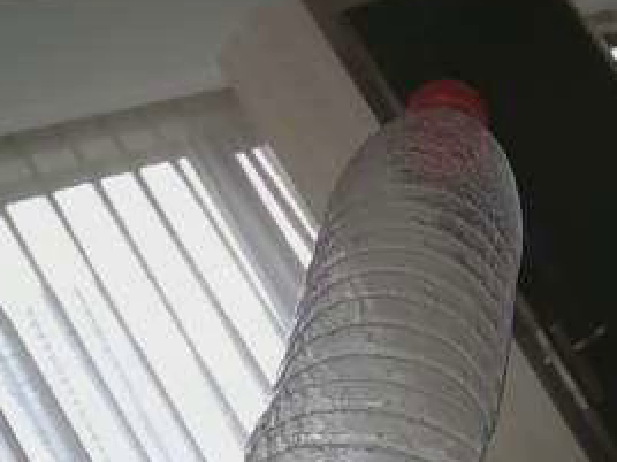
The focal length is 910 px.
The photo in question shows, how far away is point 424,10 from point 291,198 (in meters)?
1.06

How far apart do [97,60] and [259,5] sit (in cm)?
50.6

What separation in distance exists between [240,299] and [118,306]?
0.47 metres

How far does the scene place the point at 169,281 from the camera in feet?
9.90

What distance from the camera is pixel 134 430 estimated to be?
267.8cm

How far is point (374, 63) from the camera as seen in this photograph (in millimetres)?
2446

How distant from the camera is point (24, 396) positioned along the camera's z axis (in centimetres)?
254.7

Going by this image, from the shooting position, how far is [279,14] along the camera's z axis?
2.68m

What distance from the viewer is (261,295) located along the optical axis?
3.22 metres

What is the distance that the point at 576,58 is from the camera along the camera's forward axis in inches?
110.93

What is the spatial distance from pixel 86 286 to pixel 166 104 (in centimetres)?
89.9

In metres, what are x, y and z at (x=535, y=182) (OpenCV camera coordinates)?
(0.620, -0.129, 2.508)

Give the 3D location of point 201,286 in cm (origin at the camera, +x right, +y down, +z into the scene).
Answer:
(-36.5, 19.1, 307.9)

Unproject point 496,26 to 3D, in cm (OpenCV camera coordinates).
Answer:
(55.5, -60.2, 275.1)

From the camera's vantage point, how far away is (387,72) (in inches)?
96.50

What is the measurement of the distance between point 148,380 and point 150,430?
0.542 feet

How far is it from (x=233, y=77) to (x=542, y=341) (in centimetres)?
126.9

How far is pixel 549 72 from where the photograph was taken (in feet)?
9.01
